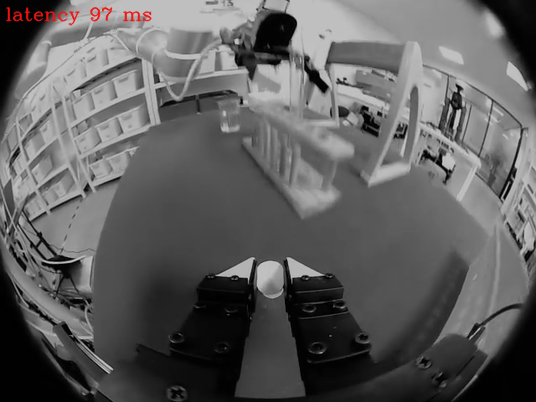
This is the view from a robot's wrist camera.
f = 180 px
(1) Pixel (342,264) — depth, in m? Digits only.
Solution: 0.172
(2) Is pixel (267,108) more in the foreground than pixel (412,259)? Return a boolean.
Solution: false
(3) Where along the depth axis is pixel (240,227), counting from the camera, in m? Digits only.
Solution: 0.212
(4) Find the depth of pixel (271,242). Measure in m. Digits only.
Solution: 0.196
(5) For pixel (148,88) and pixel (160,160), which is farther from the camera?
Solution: pixel (148,88)
